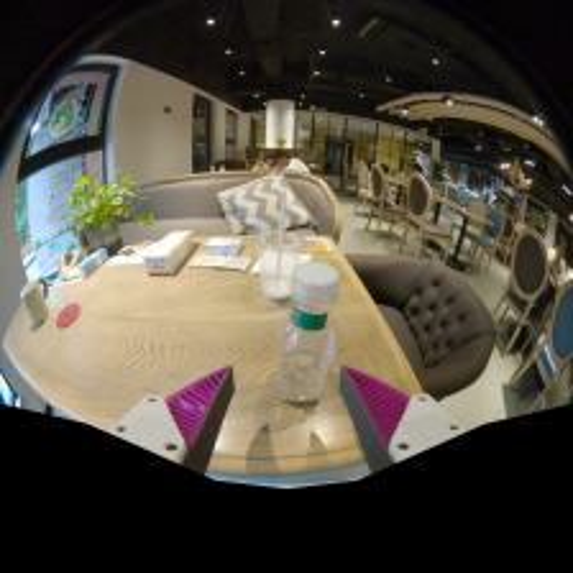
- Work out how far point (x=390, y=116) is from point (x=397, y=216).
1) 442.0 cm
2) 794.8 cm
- 1
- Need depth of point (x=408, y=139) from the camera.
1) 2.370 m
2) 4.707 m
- 2
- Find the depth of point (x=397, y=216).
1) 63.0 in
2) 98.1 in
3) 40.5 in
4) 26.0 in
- 2
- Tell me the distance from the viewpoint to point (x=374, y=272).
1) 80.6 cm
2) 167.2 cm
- 1
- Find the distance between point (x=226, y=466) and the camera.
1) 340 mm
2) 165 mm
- 2
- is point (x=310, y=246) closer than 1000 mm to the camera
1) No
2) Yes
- 2
